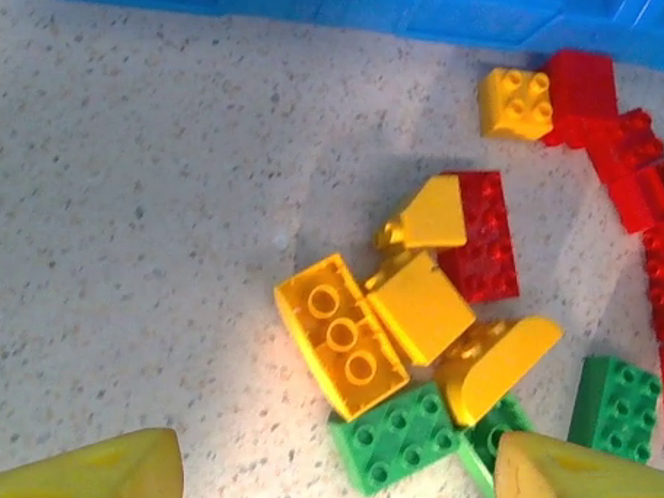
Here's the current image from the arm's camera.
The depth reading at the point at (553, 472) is seventy-four millimetres.
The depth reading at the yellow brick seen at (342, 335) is two hundred forty-one millimetres.
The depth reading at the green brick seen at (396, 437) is two hundred thirty-nine millimetres.
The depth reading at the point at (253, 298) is two hundred fifty-four millimetres.
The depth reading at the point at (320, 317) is two hundred forty millimetres.
